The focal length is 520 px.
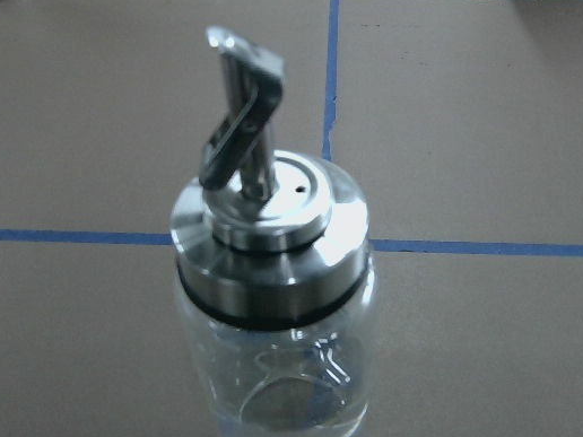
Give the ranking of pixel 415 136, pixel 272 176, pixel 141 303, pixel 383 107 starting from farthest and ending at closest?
1. pixel 383 107
2. pixel 415 136
3. pixel 141 303
4. pixel 272 176

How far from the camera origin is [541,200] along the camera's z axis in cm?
37.3

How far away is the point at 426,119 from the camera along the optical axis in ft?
1.469

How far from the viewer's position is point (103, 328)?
0.305 meters

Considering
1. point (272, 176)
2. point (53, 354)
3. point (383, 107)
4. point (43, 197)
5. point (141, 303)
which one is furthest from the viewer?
point (383, 107)

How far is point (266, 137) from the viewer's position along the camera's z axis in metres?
0.118

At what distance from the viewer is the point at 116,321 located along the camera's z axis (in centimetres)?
30.8

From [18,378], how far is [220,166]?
0.757 ft

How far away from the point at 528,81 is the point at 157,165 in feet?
1.139

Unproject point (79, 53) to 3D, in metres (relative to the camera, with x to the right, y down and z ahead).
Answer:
(-0.213, -0.166, 0.537)

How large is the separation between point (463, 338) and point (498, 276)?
0.182 feet

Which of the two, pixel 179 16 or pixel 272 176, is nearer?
pixel 272 176

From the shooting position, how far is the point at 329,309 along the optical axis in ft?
0.422

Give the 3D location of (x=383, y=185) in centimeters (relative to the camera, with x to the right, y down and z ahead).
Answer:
(6.9, -2.4, 38.7)

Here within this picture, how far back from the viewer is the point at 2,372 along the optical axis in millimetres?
286

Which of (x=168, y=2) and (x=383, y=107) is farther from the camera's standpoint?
(x=168, y=2)

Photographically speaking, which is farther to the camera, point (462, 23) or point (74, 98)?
point (462, 23)

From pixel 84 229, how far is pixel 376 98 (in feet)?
0.886

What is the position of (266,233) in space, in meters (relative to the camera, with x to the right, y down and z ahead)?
(-0.006, 0.003, 0.121)

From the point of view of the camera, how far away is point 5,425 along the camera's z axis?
264mm

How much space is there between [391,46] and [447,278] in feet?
0.993

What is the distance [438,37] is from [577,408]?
16.06 inches

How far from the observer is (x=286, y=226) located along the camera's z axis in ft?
0.399
